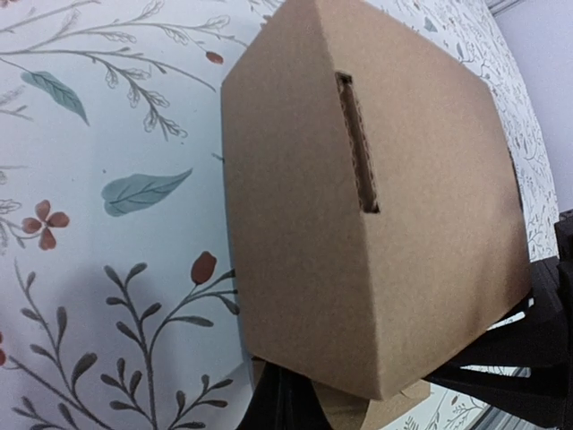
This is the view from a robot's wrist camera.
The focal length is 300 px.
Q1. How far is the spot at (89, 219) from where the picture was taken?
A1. I'd estimate 82 mm.

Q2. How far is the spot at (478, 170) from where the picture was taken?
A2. I'd estimate 86 mm.

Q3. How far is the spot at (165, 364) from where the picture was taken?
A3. I'd estimate 85 mm.

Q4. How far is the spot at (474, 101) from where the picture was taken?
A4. I'd estimate 97 mm.

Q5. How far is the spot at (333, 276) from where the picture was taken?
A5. I'd estimate 61 mm.

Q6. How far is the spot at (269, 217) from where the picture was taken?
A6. I'd estimate 82 mm.

